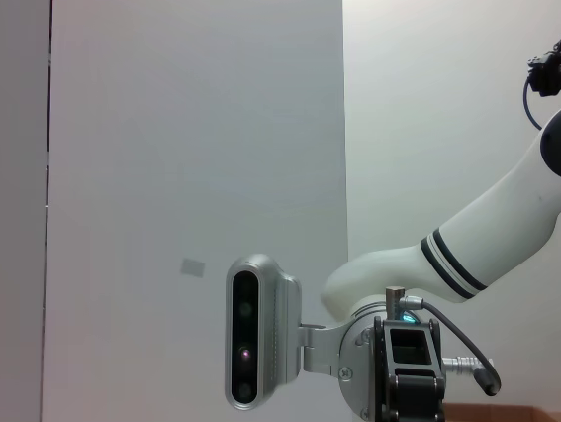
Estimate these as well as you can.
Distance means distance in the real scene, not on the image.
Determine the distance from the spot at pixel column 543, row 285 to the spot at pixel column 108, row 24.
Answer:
~225.2 cm
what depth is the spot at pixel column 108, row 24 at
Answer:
~83.5 cm
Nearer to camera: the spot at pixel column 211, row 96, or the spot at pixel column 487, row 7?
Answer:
the spot at pixel column 211, row 96
